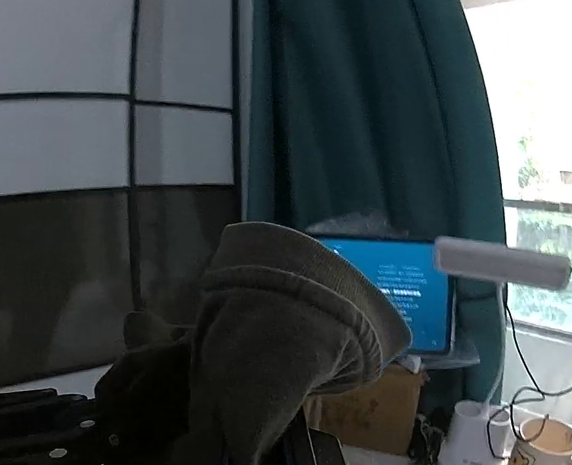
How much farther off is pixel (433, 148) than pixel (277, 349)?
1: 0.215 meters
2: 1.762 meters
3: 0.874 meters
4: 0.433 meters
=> 4
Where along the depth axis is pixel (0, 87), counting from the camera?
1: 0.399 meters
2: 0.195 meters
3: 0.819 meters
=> 1
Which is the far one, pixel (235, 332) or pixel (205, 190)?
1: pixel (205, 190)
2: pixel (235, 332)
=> 1
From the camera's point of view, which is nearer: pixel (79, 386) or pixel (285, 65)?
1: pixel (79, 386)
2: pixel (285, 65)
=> 1
